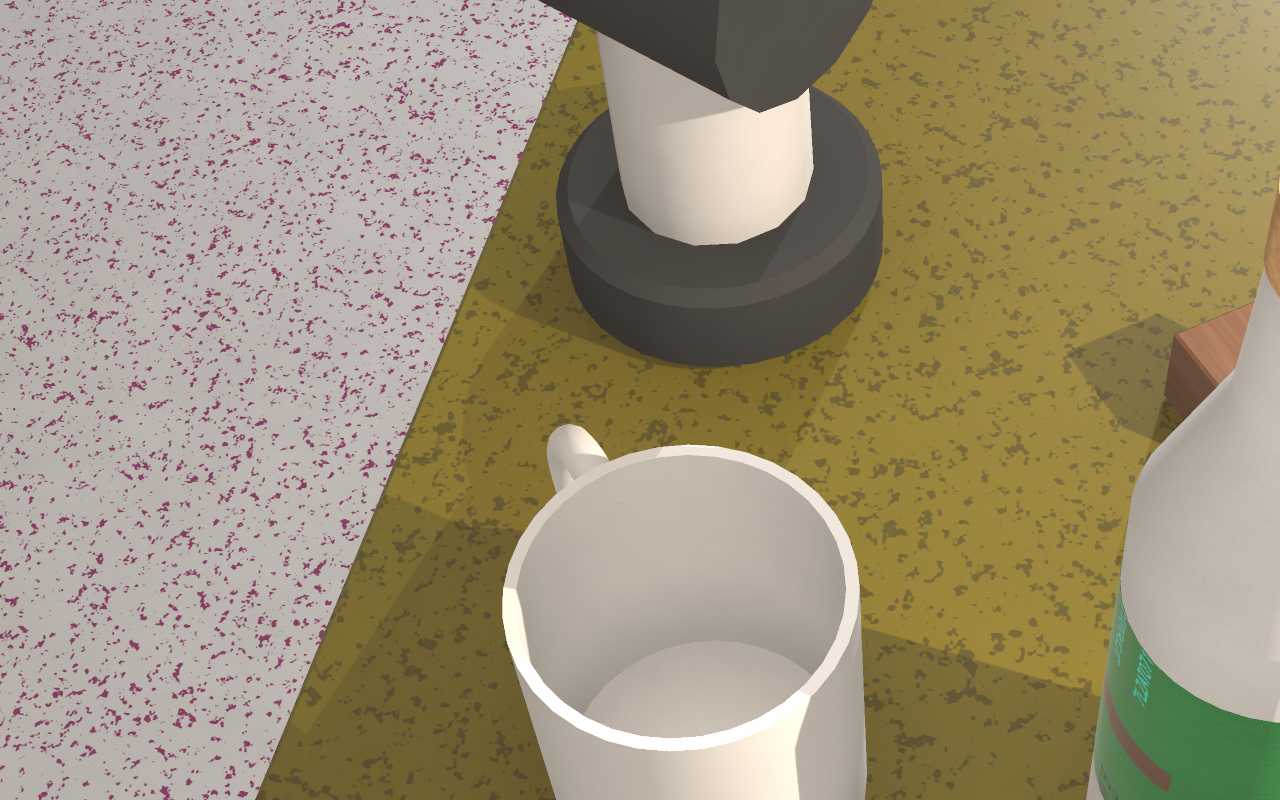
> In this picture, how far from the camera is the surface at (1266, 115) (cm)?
63.7
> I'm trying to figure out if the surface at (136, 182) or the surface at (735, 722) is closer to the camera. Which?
surface at (735, 722)
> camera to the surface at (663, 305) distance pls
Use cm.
57.6
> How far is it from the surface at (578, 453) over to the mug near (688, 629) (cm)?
7.1
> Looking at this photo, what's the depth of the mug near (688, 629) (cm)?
53.2
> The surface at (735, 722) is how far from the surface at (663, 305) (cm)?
12.5
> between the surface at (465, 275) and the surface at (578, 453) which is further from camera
surface at (465, 275)
